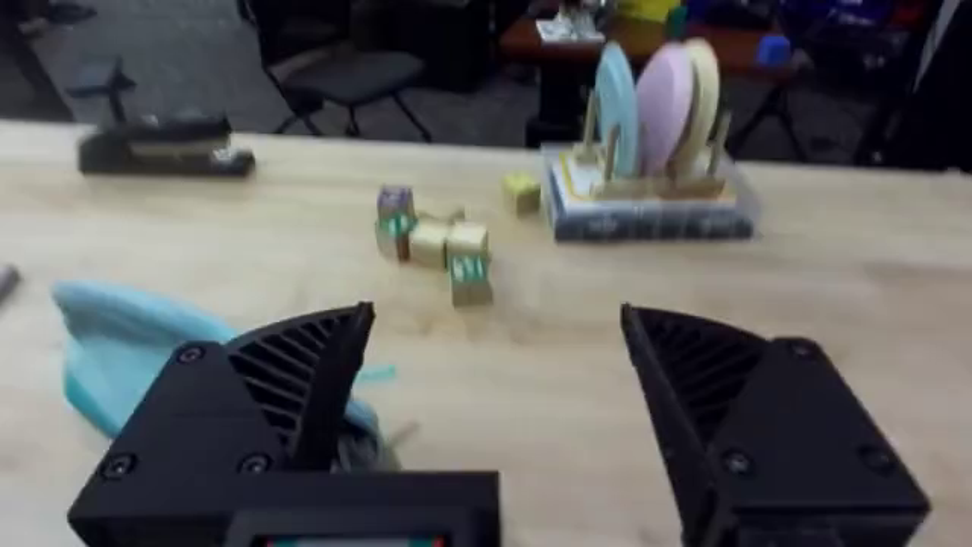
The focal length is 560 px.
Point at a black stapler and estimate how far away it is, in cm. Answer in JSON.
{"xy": [176, 145], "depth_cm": 59.8}
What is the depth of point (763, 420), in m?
0.116
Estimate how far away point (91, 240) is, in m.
0.522
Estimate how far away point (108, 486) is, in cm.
10.3
